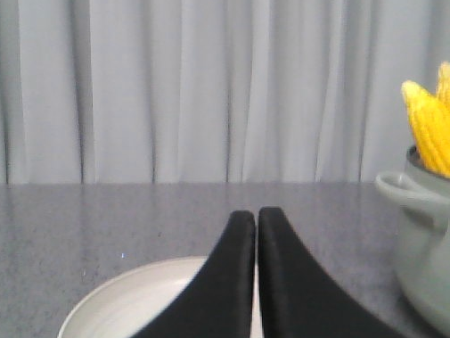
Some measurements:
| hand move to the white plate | 108 mm to the left, 200 mm down, 187 mm forward |
